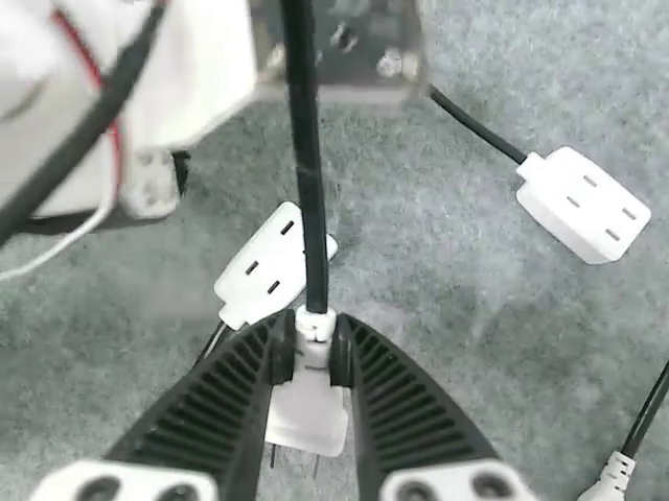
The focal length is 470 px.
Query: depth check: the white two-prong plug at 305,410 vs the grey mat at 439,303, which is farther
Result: My answer is the grey mat.
